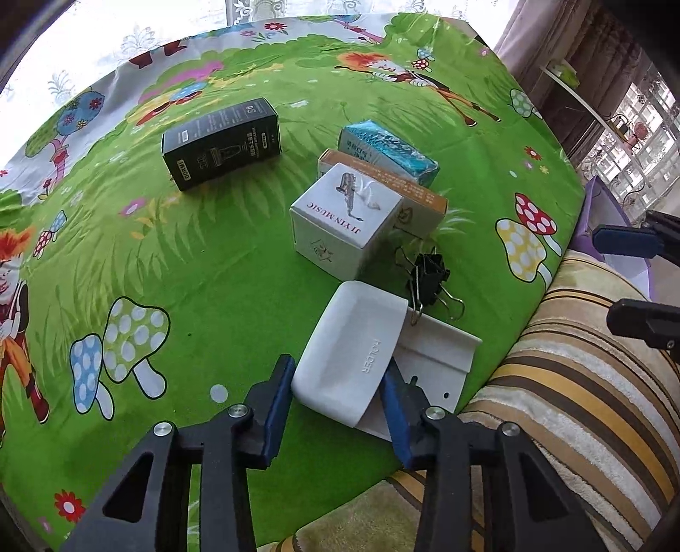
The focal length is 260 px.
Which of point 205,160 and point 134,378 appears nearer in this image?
point 134,378

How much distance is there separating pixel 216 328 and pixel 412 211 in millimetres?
127

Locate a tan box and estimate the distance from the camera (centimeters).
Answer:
(421, 199), 13.4 centimeters

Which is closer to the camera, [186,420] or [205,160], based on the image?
[186,420]

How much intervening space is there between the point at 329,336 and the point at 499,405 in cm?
9.3

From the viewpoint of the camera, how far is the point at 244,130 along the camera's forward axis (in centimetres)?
14.4

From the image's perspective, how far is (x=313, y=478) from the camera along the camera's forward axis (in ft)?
0.34

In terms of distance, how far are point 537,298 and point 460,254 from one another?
3.01 inches

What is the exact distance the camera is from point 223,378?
0.391 ft

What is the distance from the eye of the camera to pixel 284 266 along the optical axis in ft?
0.48

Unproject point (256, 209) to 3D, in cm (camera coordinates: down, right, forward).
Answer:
(-5.4, -5.2, 15.9)

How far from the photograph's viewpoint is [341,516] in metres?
0.09

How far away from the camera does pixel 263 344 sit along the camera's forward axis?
12.8 cm

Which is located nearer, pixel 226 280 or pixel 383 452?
pixel 383 452

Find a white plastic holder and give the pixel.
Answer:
[357,352]

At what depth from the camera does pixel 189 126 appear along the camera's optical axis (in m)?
0.14

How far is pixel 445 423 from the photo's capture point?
0.228 ft

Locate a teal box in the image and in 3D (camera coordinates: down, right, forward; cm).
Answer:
(389, 150), at (-9.4, 3.6, 15.2)

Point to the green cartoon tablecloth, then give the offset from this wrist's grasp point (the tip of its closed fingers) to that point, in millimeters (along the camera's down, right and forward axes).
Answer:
[204,263], offset (-53, -78, 11)

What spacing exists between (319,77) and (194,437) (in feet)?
1.21

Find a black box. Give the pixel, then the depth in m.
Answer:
(221,142), 0.143 m

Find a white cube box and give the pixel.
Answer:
(347, 218)

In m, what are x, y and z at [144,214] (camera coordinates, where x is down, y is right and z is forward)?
(-0.059, -0.144, 0.152)
